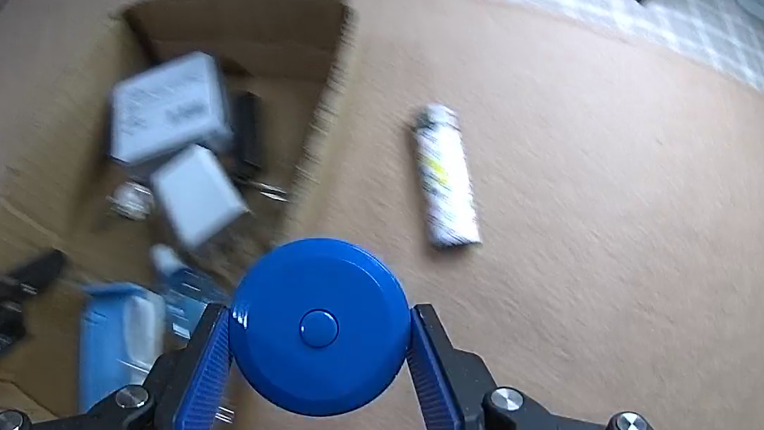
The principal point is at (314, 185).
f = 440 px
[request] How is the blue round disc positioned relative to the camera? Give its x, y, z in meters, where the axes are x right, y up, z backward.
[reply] [0.000, -0.030, -0.108]
